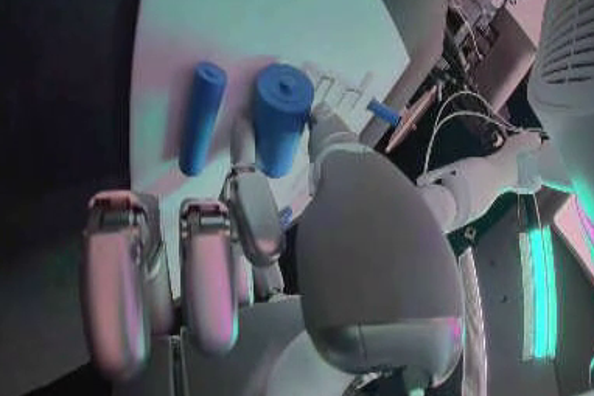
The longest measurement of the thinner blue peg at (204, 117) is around 5 cm.
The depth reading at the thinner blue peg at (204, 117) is 9 cm.
